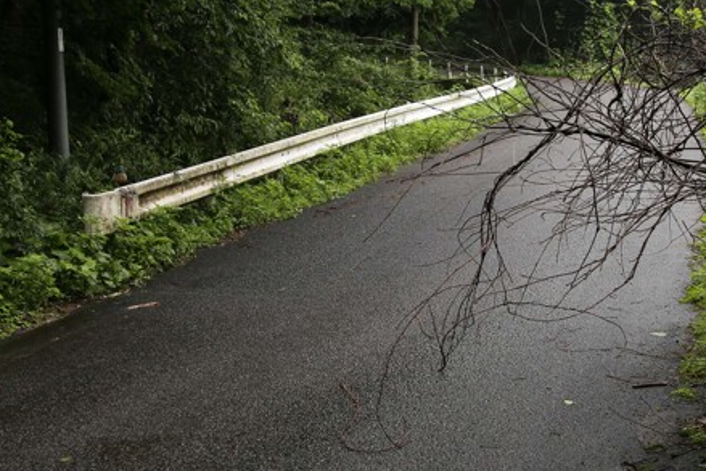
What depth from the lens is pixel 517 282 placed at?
885 cm

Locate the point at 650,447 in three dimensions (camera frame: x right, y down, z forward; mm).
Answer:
(1587, 1132, 5322)

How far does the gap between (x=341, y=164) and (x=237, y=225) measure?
3.74m

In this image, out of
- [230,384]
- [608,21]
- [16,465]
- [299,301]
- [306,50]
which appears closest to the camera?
[608,21]

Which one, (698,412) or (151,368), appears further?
(151,368)

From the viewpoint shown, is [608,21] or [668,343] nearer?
[608,21]

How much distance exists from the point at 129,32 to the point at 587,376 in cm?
807

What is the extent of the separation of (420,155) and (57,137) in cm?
733

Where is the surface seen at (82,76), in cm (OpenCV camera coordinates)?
(-332, -197, 1302)

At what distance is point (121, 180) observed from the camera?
11.0 m

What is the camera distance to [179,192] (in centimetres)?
1114

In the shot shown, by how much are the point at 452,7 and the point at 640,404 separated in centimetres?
2416

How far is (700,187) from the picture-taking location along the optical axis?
3.85m

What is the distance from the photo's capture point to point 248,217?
1182 centimetres

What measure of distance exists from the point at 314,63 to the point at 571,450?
55.0 feet

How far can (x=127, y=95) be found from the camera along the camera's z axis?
12986mm

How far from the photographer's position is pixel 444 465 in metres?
5.21

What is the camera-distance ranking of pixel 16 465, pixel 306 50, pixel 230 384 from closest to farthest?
pixel 16 465, pixel 230 384, pixel 306 50

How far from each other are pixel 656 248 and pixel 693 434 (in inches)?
194

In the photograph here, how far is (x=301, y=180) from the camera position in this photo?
45.2 feet

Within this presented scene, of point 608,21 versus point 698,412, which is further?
point 698,412

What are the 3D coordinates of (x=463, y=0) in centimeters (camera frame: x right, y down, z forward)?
(328, -689, 2989)

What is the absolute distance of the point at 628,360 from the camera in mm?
6764
